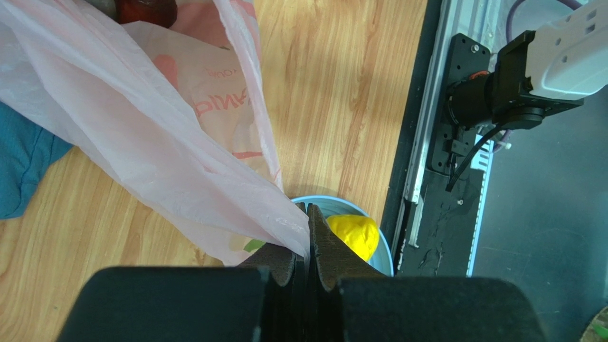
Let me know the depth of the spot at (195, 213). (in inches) 4.8 in.
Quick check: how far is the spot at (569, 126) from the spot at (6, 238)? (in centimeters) 76.8 cm.
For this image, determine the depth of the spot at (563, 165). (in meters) 0.520 m.
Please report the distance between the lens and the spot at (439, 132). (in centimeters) 41.4 cm.
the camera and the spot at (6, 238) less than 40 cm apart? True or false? True.
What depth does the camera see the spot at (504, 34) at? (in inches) 18.7 in.
